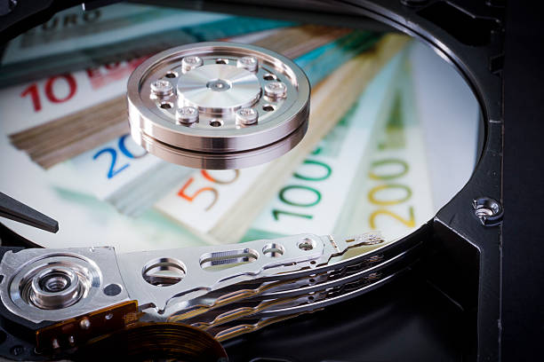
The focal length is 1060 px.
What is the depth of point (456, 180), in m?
0.184
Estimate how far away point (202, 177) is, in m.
0.185
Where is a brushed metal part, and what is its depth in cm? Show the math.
Position in the image: (218, 106)
Endpoints: (129, 106), (308, 104)
Span in the image = sqrt((308 - 129)^2 + (106 - 104)^2) = 179 px
Actual span: about 3.3 cm
Distance = focal length * actual span / span in the image = 1060 * 3.3 / 179 = 19.5 cm
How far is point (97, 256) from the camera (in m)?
0.155
